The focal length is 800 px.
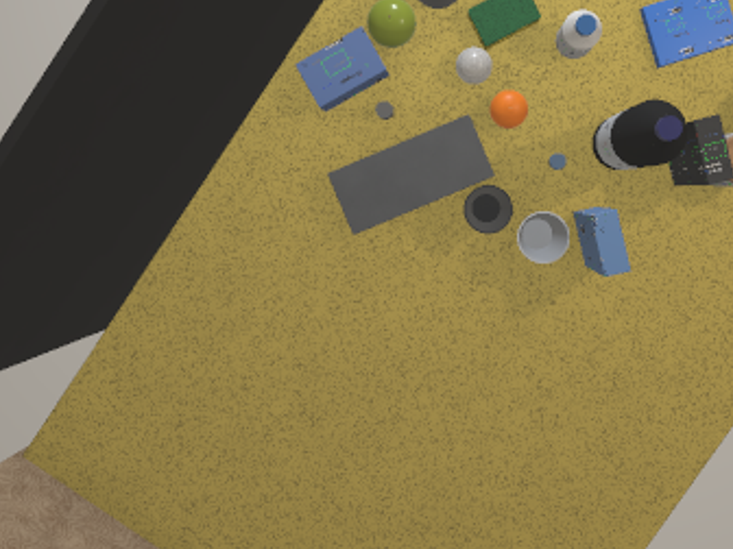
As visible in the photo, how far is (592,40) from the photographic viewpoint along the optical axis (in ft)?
3.775

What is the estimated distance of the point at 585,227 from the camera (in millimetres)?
1179

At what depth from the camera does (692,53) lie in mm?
1207

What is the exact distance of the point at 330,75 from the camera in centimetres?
123.5

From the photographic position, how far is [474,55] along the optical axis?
1216 mm

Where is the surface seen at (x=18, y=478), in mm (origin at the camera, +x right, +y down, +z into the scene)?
(-553, 324, 1367)

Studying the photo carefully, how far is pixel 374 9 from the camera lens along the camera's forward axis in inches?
48.08

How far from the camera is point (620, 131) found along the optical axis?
103.7 centimetres

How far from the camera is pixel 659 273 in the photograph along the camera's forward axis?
4.172 feet

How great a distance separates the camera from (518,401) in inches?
51.96

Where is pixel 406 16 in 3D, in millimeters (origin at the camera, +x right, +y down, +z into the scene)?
(62, -398, 1213)

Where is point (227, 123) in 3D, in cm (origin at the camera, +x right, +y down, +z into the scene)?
(-32.8, -36.4, 193.5)
